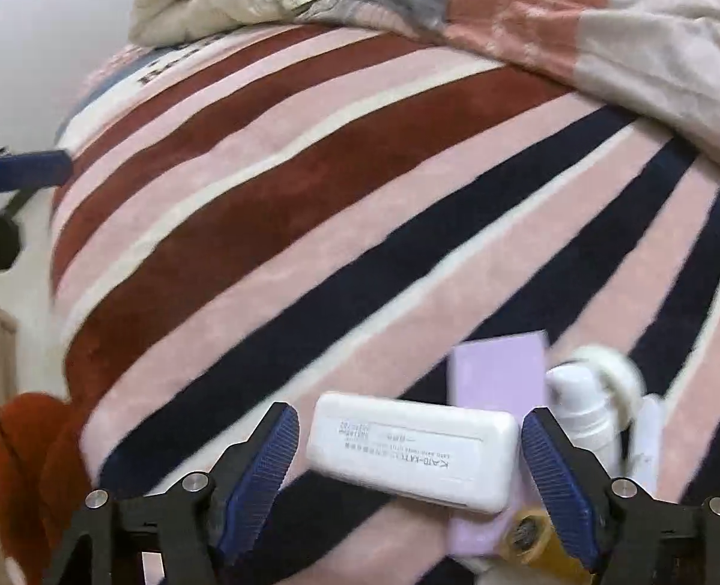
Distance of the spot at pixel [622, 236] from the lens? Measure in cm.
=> Approximately 18.2 centimeters.
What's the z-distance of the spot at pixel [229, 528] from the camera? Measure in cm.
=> Approximately 6.2 centimeters.
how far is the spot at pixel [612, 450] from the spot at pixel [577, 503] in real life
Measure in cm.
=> Approximately 6.5 centimeters.
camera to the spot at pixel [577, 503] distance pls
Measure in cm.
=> Approximately 5.9 centimeters.
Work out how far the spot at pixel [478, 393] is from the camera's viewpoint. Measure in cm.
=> Approximately 12.7 centimeters.
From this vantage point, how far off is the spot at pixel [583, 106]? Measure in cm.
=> Approximately 26.0 centimeters.
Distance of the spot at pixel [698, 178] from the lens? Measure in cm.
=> Approximately 20.6 centimeters.
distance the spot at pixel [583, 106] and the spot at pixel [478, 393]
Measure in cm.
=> Approximately 29.2 centimeters.
